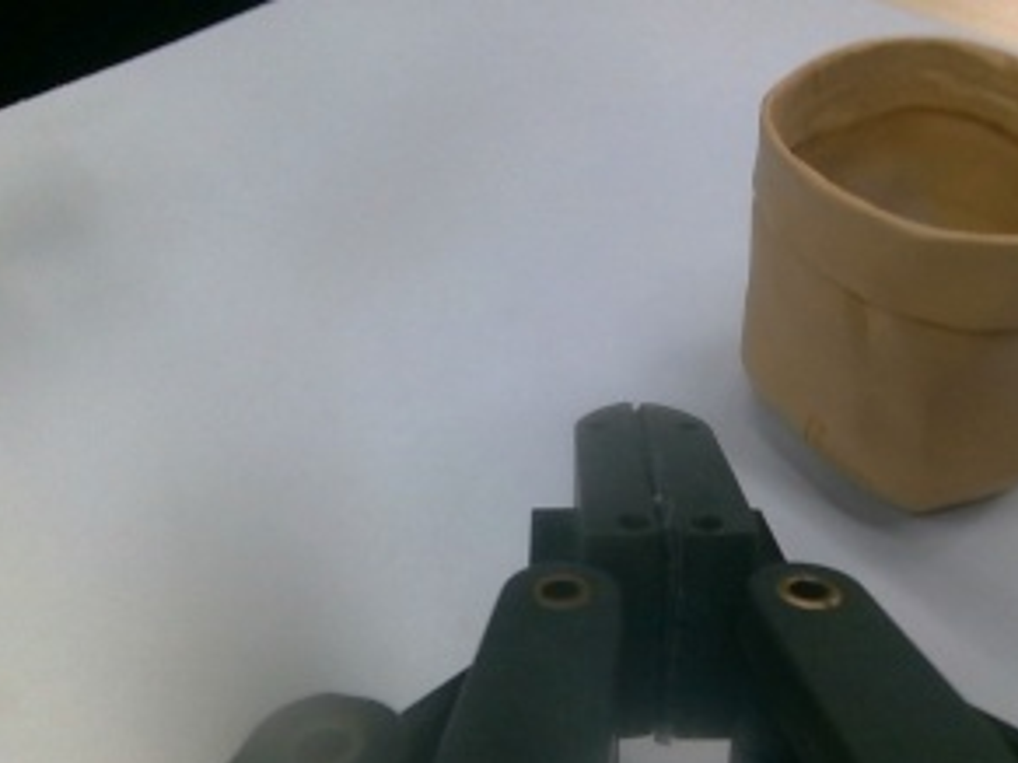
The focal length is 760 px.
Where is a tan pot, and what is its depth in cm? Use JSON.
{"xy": [939, 292], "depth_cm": 13.5}
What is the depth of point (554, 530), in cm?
8.6
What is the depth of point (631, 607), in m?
0.077
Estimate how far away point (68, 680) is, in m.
0.185
